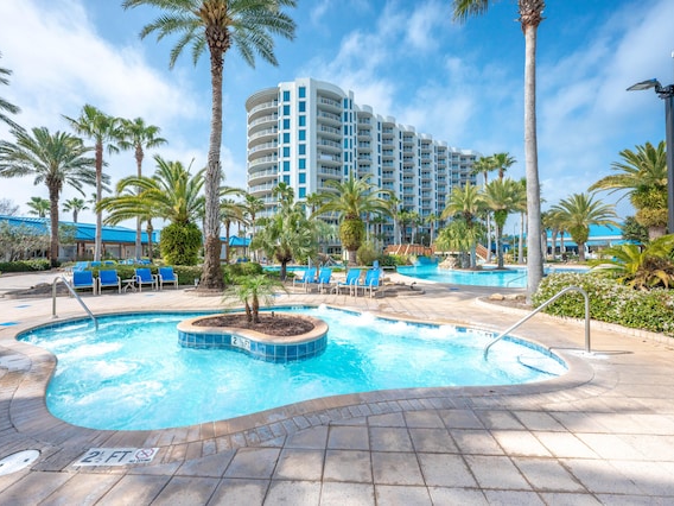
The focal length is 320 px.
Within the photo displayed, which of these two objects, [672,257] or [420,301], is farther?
[420,301]

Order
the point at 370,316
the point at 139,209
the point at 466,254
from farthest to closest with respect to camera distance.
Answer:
1. the point at 466,254
2. the point at 139,209
3. the point at 370,316

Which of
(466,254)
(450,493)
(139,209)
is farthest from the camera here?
(466,254)

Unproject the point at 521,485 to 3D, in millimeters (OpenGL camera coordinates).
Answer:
(1271, -1602, -2223)

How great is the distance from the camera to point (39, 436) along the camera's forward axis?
2774 millimetres

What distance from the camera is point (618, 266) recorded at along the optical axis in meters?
7.76

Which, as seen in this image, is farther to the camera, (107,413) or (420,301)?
(420,301)

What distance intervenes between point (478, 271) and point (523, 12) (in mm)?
23243

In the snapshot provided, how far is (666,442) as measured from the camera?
2778 mm

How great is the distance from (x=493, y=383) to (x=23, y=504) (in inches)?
219

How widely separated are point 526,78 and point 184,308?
1269 centimetres

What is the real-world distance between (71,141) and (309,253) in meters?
23.8

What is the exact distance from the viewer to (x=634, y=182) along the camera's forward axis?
15.6 metres

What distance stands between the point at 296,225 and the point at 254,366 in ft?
38.2

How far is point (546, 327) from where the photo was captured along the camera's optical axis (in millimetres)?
7303

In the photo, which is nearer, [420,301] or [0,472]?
[0,472]

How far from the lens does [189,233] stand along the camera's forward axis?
55.9ft

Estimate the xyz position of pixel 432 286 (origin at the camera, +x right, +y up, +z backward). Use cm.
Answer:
(497, -177, -1674)

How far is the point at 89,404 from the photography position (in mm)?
4292

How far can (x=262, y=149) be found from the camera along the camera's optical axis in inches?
2112

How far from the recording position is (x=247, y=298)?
687 centimetres

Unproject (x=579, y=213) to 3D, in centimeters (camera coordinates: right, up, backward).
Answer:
(2835, 465, -3783)

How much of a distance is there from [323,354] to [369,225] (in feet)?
180
